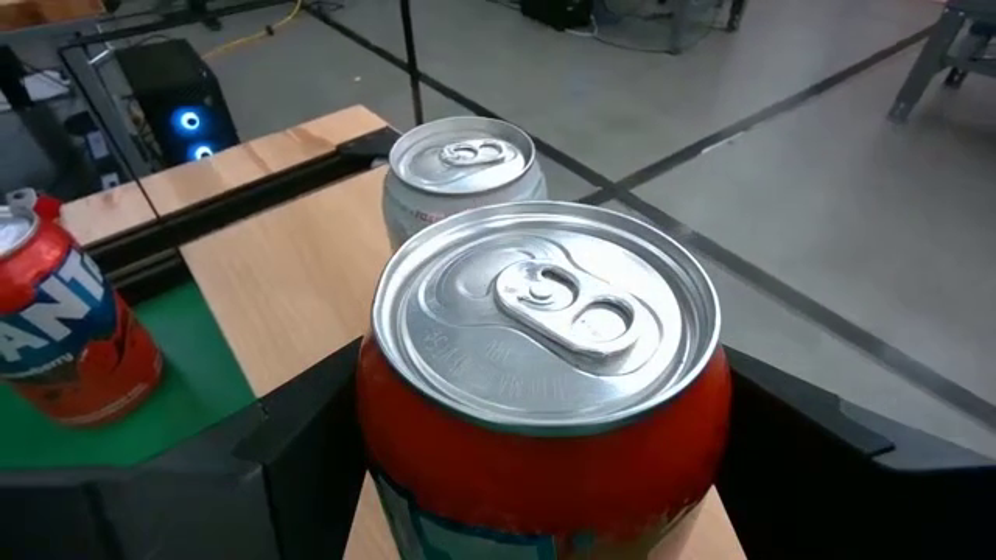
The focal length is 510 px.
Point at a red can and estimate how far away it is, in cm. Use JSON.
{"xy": [545, 375], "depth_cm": 6.9}
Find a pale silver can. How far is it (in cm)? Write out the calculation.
Location: (464, 165)
Opposite edges: (384, 195), (533, 146)
Span in pixels = √((533 - 384)² + (195 - 146)²) = 157 px
True span ≈ 5.6 cm
Distance from the camera = focal length × true span / span in pixels = 510 × 5.6 / 157 = 18.2 cm
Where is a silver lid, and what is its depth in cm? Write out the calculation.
Location: (548, 304)
Opposite edges: (372, 318), (719, 318)
Span in pixels = 719 - 372 = 347 px
True span ≈ 5.2 cm
Distance from the camera = focal length × true span / span in pixels = 510 × 5.2 / 347 = 7.6 cm
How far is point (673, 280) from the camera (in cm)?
8.4
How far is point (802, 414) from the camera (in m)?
0.071
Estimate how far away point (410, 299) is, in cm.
8.0
